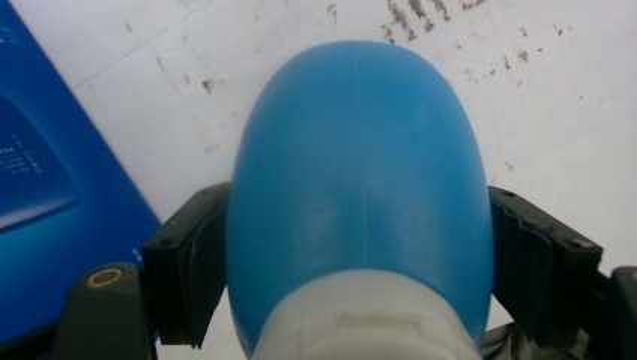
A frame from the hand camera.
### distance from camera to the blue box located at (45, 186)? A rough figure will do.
Depth: 7 inches.

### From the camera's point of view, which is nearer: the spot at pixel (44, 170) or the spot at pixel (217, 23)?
Pretty sure it's the spot at pixel (44, 170).

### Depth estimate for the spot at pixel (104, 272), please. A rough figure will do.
3 inches, roughly.

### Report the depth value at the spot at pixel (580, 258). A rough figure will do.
The camera is 3 inches from the spot at pixel (580, 258).

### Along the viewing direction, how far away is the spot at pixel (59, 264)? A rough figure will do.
Roughly 6 inches from the viewpoint.

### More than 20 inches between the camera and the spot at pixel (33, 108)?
No.

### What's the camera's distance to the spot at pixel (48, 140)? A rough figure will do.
About 7 inches from the camera.

